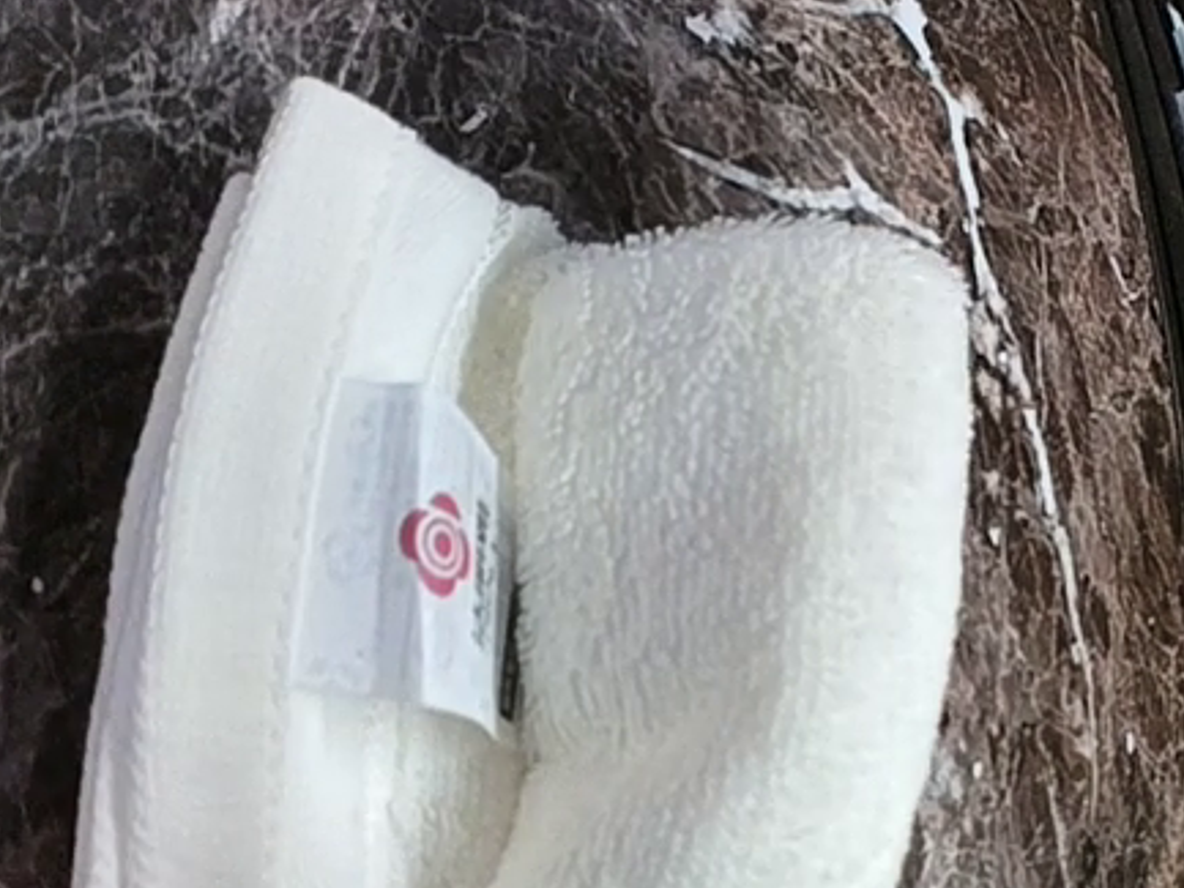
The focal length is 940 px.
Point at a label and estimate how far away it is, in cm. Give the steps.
Location: (406, 602)
Edge pixels: (399, 698), (441, 397)
Apparent span = √((441 − 399)² + (698 − 397)²) = 304 px
Actual span ≈ 2.9 cm
Depth = focal length × actual span ÷ apparent span = 940 × 2.9 ÷ 304 = 9.0 cm
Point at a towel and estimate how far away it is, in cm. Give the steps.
Location: (739, 433)
Edge pixels: (526, 696), (930, 743)
Apparent span = √((930 − 526)² + (743 − 696)²) = 407 px
Actual span ≈ 4.3 cm
Depth = focal length × actual span ÷ apparent span = 940 × 4.3 ÷ 407 = 9.9 cm
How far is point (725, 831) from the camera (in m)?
0.084
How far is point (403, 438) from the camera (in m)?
0.086
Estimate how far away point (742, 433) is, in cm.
9.5
